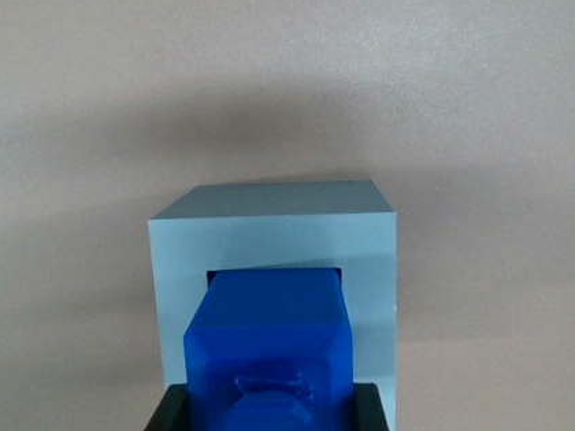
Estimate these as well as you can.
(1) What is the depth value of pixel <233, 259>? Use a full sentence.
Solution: Pixel <233, 259> lies at roughly 7.9 inches from the camera.
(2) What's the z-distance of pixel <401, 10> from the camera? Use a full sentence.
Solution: Looking through the camera, pixel <401, 10> is about 9.8 inches away.
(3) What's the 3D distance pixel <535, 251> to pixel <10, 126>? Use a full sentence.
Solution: A string stretched from pixel <535, 251> to pixel <10, 126> would measure 10.9 inches.
